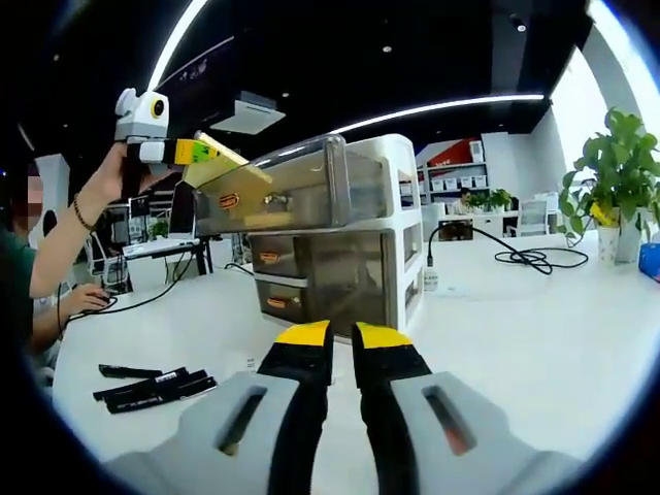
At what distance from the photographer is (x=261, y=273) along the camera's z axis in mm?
310

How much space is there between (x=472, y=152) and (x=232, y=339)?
517.2 centimetres

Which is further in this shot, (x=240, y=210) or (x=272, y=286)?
(x=272, y=286)

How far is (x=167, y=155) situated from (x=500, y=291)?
513 millimetres

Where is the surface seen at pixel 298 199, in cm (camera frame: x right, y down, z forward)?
(-2.7, -2.1, 14.2)

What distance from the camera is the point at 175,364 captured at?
166mm

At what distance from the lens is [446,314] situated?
0.271 meters

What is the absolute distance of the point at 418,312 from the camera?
0.955 feet

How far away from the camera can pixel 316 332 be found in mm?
91

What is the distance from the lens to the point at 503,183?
3548 millimetres

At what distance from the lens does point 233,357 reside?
0.201 meters

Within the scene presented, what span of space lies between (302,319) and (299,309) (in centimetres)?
1.4

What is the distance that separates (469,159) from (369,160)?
4.981 m

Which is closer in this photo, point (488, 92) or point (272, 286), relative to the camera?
point (272, 286)

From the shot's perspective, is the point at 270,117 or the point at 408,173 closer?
the point at 408,173

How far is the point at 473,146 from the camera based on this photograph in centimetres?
389.6

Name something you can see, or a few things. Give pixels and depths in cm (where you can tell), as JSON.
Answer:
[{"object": "clear top drawer", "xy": [299, 191]}, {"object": "potted plant", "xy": [619, 175]}, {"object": "black cable", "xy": [526, 258]}, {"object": "yellow packet", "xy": [229, 163], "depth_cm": 20.3}]

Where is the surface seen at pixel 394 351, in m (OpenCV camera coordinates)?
(0.023, 0.050, 0.079)
